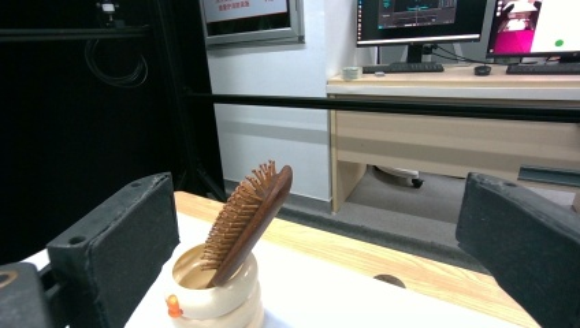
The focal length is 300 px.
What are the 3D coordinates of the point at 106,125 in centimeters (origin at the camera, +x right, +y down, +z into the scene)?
(-84.8, -17.9, 136.8)

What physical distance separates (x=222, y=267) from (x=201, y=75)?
1.36 metres

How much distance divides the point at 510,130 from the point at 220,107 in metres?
1.43

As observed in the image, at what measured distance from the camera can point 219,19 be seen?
153.1 centimetres

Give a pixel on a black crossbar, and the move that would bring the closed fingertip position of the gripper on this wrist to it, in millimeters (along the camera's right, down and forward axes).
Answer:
(383, 104), offset (317, -211, 912)

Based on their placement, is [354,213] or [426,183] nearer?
[354,213]

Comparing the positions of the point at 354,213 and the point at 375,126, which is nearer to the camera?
the point at 375,126

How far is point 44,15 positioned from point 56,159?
0.56m

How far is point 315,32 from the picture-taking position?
1338mm

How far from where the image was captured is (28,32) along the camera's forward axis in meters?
1.04

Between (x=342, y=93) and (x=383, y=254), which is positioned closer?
(x=383, y=254)

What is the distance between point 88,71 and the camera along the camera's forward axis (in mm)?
1282

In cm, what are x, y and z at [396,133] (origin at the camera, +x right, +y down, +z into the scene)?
(49.0, -14.0, 136.3)

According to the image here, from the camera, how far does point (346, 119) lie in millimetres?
1452

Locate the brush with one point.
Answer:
[249,213]

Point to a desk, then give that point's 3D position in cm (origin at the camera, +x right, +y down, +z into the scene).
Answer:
[453,138], at (69.4, -10.6, 125.1)

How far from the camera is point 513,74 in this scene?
1.19 m

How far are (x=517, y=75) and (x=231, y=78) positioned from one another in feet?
4.34

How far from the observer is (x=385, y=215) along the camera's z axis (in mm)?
1616

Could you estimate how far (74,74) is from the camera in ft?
4.06
